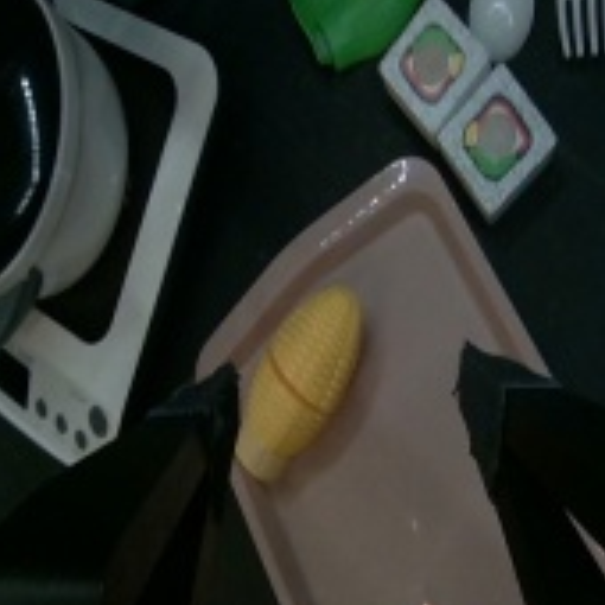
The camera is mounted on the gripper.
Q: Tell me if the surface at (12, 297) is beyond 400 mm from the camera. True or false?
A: False
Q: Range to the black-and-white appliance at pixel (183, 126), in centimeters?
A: About 28 cm
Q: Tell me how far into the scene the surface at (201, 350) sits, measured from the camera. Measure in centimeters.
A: About 30 cm
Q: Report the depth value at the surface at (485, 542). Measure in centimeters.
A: About 25 cm
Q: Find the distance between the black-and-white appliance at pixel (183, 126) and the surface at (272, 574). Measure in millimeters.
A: About 170 mm
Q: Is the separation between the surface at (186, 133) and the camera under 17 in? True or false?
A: True
